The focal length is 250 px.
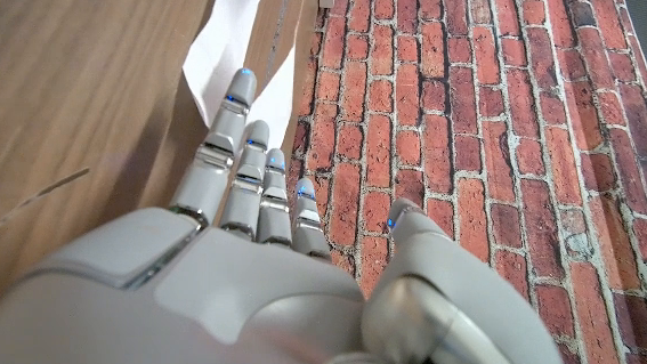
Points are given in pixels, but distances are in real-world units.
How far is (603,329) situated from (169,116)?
75.3 centimetres

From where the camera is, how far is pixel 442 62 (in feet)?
2.273

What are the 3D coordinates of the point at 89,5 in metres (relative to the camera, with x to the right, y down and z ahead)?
(-0.101, -0.070, 0.105)

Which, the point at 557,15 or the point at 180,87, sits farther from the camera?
the point at 557,15

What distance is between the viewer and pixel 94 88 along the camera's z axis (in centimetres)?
11.1

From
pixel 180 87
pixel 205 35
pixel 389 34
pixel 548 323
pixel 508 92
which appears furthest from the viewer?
pixel 389 34

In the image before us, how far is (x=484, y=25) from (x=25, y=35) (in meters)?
0.921

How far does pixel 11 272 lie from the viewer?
0.087 m

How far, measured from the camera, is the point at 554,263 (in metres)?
0.525

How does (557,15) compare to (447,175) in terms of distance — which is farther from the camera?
(557,15)

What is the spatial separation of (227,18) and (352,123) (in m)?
0.442

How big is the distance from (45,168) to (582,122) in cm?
90.2

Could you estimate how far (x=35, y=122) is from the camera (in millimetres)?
90

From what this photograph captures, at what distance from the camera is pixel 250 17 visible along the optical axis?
272 mm

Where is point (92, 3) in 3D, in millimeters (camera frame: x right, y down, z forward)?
(-101, -72, 106)

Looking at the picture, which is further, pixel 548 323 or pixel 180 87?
pixel 548 323

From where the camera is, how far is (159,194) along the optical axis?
0.160 m

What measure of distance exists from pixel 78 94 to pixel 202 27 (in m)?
0.112

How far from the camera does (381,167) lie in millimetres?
595

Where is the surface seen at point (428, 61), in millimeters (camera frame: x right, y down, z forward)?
(278, -298, 695)

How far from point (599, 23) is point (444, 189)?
2.126 ft

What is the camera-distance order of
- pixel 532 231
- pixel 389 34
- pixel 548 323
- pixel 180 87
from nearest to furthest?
pixel 180 87, pixel 548 323, pixel 532 231, pixel 389 34

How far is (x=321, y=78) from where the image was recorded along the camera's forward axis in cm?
68.7
